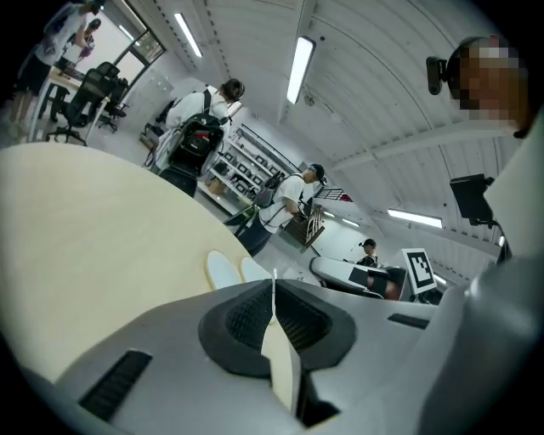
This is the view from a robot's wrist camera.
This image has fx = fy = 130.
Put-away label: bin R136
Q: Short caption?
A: Gripper's view of a busy workspace
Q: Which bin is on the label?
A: R136
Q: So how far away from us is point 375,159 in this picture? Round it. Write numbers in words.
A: one hundred seventy-eight centimetres
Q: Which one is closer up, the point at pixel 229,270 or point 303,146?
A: the point at pixel 229,270
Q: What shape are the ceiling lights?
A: They are long, straight and narrow.
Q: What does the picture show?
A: A tilted wide-angle view from a gripper beside a pale round-edged surface, with several people, some wearing backpacks, in a bright room with shelves and desk chairs.
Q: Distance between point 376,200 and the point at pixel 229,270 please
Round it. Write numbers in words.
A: four hundred ten centimetres
